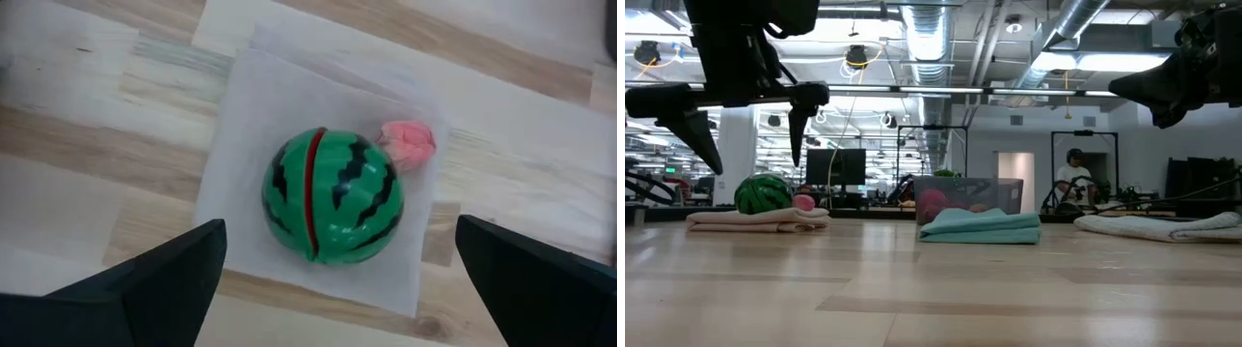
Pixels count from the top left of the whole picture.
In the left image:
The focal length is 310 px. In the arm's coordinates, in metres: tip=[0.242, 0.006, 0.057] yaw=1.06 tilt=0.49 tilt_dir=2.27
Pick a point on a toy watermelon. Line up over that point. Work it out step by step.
Toy watermelon: at (330, 196)
Spot straight below the gripper: (336, 229)
Gap right in the image ≈ -0.002 m
Gap up in the image ≈ 0.012 m
Image right, in the arm's axes = (cos(yaw), sin(yaw)) = (cos(1.06), sin(1.06)) = (0.489, 0.872)
Image up, in the arm's axes = (-sin(yaw), cos(yaw)) = (-0.872, 0.489)
Move = gap right × image right + gap up × image up = -0.002 × (0.489, 0.872) + 0.012 × (-0.872, 0.489) = (-0.011, 0.004) m
New position = tip + move = (0.242, 0.006) + (-0.011, 0.004) = (0.231, 0.010) m
Distance to move = √((-0.011)² + 0.004²) = 0.012 m
Already lined up (within 0.02 m)? 0.012 < 0.02, so yes
